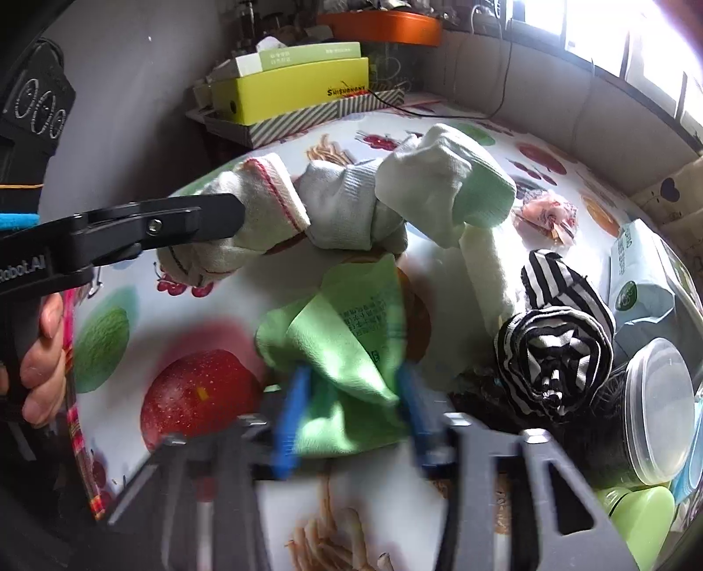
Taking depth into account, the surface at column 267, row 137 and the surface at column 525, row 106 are 51.8 cm apart.
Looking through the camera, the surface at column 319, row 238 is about 16.4 cm away.
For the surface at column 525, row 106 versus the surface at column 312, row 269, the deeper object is the surface at column 525, row 106.
